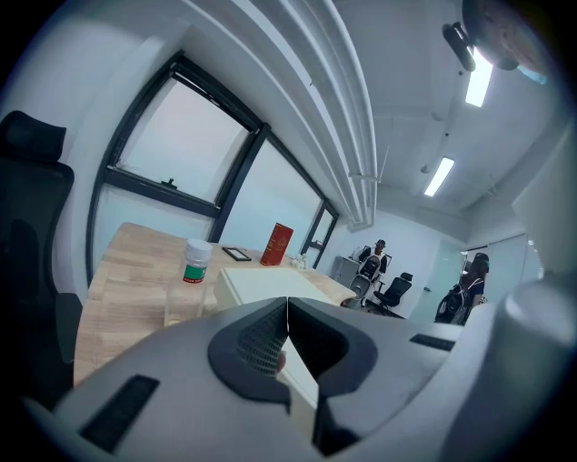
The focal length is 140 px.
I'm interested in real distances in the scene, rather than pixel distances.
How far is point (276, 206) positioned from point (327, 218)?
145.8cm

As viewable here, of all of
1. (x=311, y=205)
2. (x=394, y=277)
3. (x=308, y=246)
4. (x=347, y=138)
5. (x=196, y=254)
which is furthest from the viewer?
(x=394, y=277)

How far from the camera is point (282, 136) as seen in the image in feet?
3.74

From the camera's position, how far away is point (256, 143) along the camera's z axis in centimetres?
101.8

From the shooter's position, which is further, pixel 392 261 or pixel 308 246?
pixel 392 261

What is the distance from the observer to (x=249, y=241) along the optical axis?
4.671 feet

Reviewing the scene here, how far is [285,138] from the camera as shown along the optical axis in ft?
3.77

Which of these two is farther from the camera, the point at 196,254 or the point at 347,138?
the point at 347,138

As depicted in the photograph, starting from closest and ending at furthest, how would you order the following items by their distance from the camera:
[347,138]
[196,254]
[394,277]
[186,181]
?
[196,254] → [186,181] → [347,138] → [394,277]

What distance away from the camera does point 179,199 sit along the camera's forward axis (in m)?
0.80

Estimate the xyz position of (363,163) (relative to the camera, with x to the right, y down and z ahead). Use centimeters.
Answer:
(83.2, -75.7, 133.3)

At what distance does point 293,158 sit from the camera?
1.44m

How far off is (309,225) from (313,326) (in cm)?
225.3

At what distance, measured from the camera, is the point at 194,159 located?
79.3 centimetres

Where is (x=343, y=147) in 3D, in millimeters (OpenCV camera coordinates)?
(558, -839, 1204)

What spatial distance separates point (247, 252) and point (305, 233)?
1507 mm

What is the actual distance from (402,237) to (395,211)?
2.279 feet

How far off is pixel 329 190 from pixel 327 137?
0.87 metres

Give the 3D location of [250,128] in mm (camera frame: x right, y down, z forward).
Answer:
(-314, -842, 954)

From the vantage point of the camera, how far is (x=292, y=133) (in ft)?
3.42

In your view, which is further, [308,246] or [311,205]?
[308,246]

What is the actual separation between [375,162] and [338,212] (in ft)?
5.50

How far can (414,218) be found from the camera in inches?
106.72
